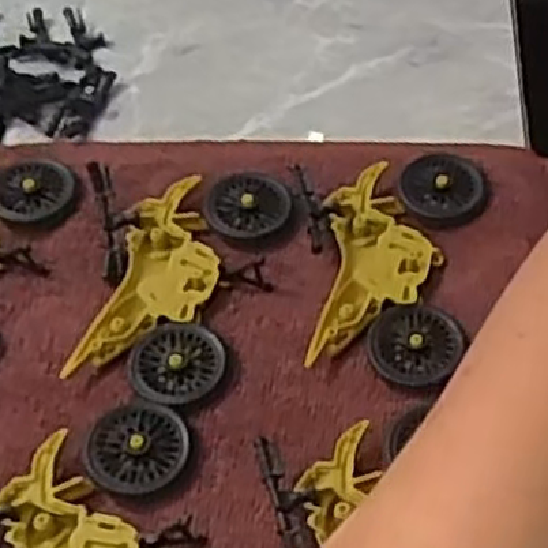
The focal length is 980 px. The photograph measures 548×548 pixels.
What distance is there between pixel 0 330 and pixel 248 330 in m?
0.101

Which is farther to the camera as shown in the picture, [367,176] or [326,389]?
[367,176]

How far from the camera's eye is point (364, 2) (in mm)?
545

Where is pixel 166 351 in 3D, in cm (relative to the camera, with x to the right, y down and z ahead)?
(-4.0, 3.0, 38.8)

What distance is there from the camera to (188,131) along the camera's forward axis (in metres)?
0.494

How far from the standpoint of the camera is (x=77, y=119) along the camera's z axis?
0.501 m

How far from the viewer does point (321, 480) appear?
33.6cm

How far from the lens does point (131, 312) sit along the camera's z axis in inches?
15.93

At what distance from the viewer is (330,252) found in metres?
0.414

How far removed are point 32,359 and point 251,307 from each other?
0.289ft

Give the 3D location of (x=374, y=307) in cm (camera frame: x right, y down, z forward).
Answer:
(4.0, 1.3, 38.9)

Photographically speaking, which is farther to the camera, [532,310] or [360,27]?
[360,27]

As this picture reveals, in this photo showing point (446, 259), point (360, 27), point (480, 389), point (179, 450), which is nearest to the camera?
point (480, 389)

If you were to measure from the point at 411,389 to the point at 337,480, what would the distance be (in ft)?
0.159

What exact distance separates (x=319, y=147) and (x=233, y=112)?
2.15 inches

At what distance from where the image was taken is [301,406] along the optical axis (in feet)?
1.219

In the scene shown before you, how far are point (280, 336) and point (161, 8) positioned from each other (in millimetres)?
245

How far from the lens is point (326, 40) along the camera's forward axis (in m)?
0.530

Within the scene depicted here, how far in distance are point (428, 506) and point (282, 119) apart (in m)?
0.291

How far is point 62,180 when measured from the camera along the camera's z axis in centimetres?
45.6

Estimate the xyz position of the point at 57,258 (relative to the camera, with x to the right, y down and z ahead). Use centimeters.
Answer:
(-9.1, -0.6, 44.1)

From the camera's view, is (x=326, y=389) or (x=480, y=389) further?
(x=326, y=389)

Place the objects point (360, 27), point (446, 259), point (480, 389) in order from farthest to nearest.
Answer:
point (360, 27)
point (446, 259)
point (480, 389)
